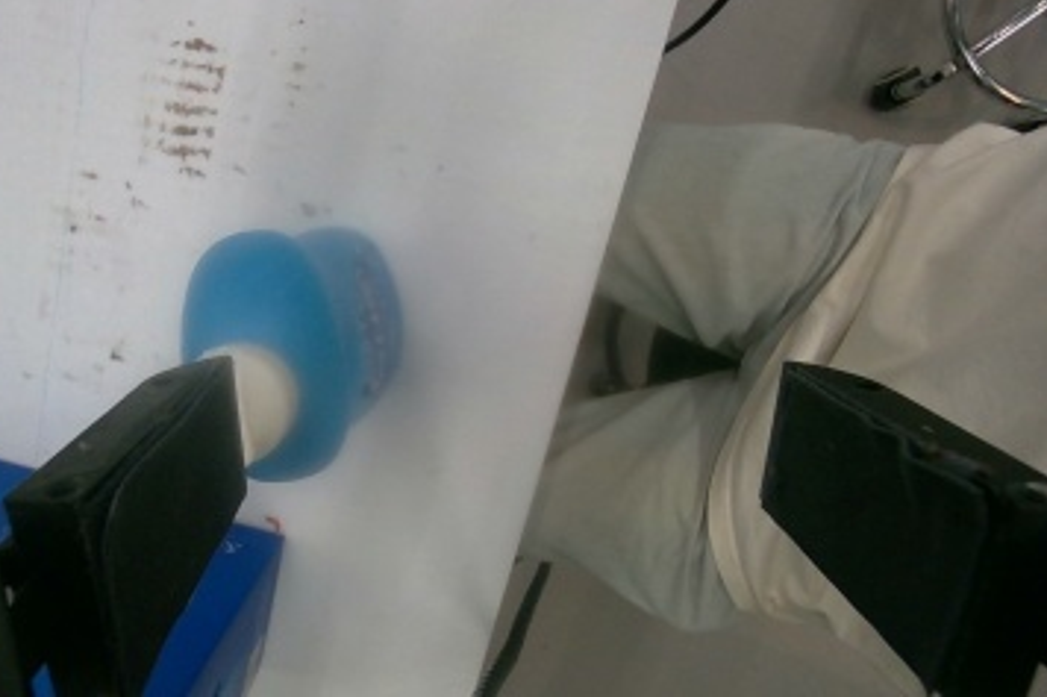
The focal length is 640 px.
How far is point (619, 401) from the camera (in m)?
0.551
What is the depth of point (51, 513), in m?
0.061
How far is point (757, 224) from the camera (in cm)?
45.2
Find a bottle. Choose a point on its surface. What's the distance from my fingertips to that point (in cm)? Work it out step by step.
Where the fingertips would meet: pixel (493, 387), depth ≈ 11.4 cm
Bottle: pixel (292, 298), depth ≈ 19.8 cm
Ahead = object depth − fingertip depth = 19.8 − 11.4 = 8.4 cm
Right of the fingertips ≈ -5.5 cm
Down from the fingertips ≈ -2.2 cm
Distance = √(ahead² + right² + down²) = √(8.4² + (-5.5)² + (-2.2)²) = 10.3 cm
